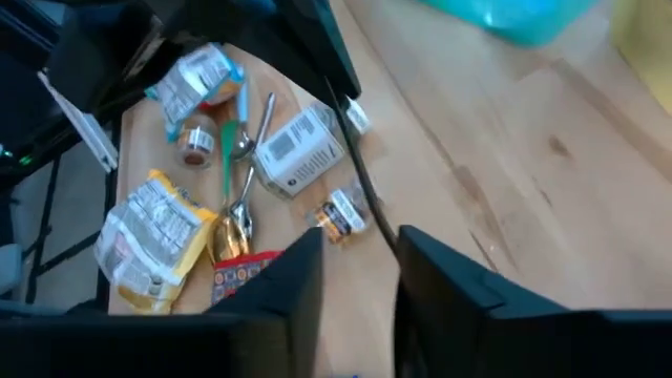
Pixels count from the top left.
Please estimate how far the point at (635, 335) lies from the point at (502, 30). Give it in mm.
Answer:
329 millimetres
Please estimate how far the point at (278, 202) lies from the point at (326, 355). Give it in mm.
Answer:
142 millimetres
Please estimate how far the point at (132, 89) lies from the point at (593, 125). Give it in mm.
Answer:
296 millimetres
